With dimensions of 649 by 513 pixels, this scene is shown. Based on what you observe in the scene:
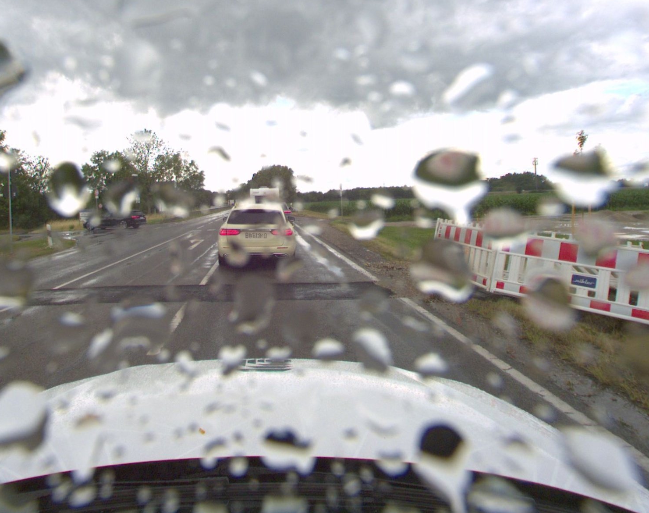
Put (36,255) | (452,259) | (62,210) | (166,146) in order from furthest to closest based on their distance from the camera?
1. (62,210)
2. (166,146)
3. (36,255)
4. (452,259)

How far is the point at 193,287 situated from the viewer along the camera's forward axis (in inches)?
296

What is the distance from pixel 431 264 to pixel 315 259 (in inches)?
121

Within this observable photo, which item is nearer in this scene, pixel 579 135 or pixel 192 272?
pixel 192 272

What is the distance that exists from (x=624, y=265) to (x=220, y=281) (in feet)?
20.9

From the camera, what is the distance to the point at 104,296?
669 cm

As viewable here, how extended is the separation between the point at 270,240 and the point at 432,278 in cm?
329

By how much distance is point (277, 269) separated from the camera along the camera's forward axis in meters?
9.44

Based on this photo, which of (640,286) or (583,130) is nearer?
(640,286)

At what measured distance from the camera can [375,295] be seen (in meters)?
7.16

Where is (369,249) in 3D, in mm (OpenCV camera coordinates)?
(1306, -254, 14134)

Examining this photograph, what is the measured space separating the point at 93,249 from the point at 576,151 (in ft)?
54.5

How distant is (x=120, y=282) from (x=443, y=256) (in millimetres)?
6313

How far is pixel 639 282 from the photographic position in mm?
9828

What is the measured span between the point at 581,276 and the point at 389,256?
409 cm

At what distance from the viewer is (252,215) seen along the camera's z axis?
9.14 meters

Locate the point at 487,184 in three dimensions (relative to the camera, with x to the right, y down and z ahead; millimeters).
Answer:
(7071, -3263, 20349)

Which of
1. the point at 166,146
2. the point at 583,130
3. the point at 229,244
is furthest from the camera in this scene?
the point at 166,146

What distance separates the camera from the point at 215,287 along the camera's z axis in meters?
8.94

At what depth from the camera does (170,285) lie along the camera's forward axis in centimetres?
764

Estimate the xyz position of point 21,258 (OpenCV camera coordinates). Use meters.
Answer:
(-9.76, 0.15, 12.35)

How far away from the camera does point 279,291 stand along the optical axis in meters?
9.23

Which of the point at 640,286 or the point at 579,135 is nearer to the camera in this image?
the point at 640,286
